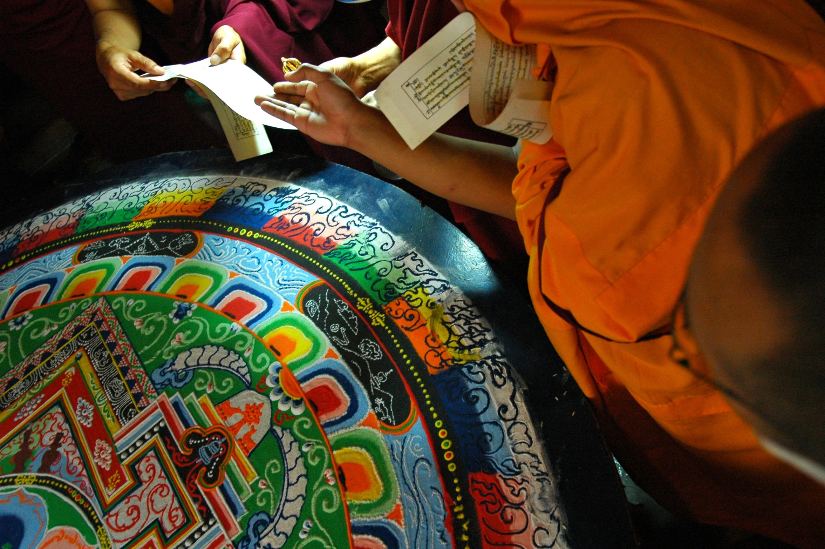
viewer distance to the white paper page at (x=229, y=87): 0.834 m.
